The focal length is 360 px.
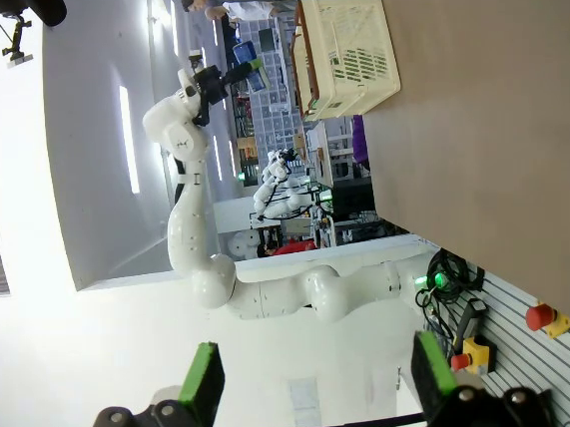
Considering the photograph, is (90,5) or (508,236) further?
(90,5)

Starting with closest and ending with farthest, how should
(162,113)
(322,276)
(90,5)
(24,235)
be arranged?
(162,113)
(322,276)
(24,235)
(90,5)

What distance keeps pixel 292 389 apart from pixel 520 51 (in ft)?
7.239

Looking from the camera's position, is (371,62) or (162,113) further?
(162,113)

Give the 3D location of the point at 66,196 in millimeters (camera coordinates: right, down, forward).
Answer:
(-1429, -129, 2058)

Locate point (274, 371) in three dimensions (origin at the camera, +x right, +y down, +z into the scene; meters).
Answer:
(-0.070, 0.975, 2.077)

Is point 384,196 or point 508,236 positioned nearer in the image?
point 508,236

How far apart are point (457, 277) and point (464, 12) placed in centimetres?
63.7

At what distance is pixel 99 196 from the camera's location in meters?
2.521

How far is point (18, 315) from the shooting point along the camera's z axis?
2014 mm

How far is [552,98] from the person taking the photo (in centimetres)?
31.6

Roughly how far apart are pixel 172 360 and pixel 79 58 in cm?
230.5

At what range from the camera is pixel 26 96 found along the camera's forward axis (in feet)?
5.928

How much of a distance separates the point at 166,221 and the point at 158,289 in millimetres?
2238

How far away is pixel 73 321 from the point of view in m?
2.024

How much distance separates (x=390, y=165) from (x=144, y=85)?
11.673 ft

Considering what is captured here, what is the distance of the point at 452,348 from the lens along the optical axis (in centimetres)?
81.7

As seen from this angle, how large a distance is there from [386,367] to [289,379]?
62.4cm

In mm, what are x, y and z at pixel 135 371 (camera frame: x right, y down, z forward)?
(-993, 1032, 2074)

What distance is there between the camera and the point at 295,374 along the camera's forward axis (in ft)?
6.835

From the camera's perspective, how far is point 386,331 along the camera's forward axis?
204.8 centimetres

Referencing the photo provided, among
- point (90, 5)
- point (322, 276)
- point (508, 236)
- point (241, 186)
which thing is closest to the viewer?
point (508, 236)

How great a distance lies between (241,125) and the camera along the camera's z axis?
25.936 feet
